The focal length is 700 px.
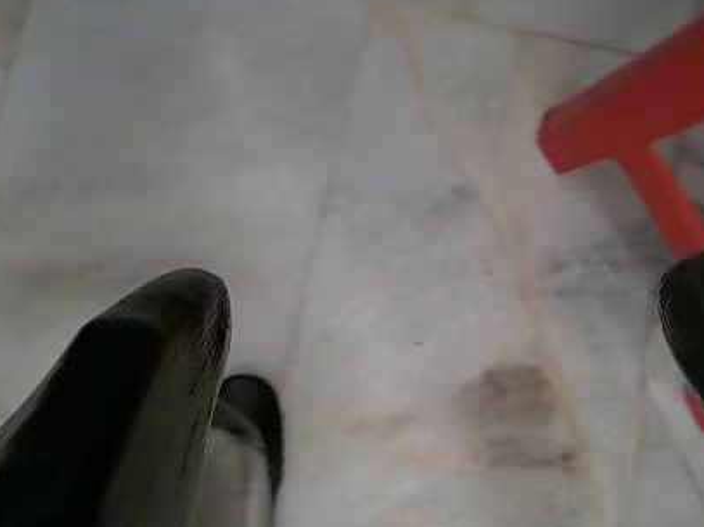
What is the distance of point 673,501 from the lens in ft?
2.11

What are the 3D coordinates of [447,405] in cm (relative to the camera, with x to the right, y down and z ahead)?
(8.6, 12.8, 63.5)

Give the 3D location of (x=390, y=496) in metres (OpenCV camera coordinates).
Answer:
(0.034, 0.208, 0.627)

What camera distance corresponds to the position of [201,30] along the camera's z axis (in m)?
0.65

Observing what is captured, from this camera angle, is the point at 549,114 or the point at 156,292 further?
the point at 549,114

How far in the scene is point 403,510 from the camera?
627 millimetres

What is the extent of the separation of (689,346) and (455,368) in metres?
0.55

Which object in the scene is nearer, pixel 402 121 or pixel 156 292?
pixel 156 292

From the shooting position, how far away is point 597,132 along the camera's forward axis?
1.820ft

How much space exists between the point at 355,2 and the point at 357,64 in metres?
0.06

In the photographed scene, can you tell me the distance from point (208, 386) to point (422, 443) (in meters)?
0.56

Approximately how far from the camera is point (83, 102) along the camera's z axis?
0.64m

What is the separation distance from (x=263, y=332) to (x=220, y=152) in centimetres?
16.9

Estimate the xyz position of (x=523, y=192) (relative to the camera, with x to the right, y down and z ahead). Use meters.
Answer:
(0.159, -0.065, 0.653)

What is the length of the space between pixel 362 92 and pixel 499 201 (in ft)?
0.53

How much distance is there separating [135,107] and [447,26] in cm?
30.1

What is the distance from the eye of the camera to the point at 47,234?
0.63 m

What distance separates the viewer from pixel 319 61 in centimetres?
65.3

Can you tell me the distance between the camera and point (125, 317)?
0.08 meters

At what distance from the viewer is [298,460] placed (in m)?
0.62

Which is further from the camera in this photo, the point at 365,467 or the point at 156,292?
the point at 365,467
